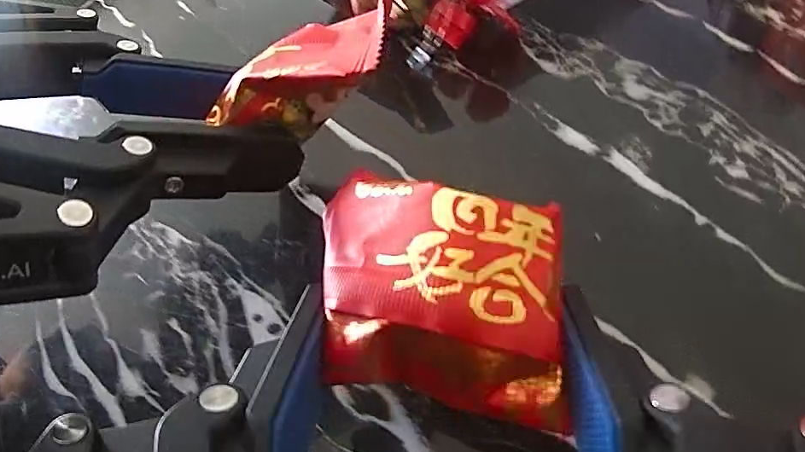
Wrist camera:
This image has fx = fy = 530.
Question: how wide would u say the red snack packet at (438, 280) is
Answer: Best guess: 4.9 centimeters.

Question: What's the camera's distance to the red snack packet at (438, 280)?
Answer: It's roughly 9.6 centimeters from the lens.

